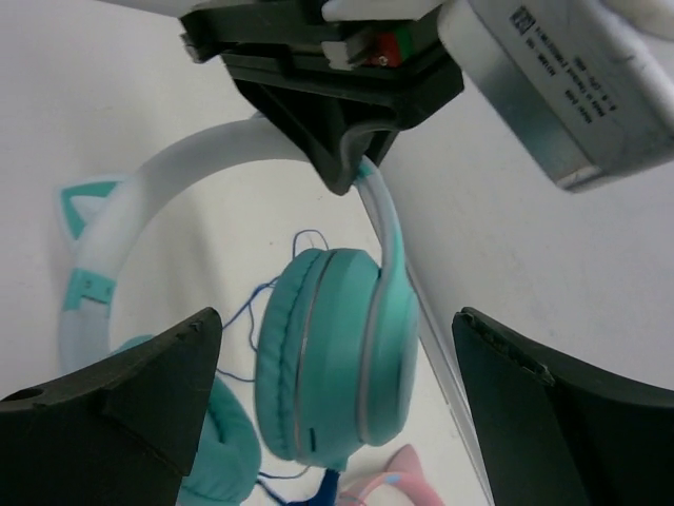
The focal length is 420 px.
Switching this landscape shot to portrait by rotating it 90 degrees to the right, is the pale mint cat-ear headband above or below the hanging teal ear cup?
above
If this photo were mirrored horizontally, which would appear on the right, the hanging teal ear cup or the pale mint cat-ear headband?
the pale mint cat-ear headband
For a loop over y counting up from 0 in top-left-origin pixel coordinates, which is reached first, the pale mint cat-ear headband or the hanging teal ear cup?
the pale mint cat-ear headband
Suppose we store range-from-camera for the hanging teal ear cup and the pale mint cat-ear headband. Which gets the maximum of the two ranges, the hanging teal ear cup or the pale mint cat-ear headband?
the pale mint cat-ear headband
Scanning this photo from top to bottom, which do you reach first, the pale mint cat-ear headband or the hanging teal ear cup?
the pale mint cat-ear headband
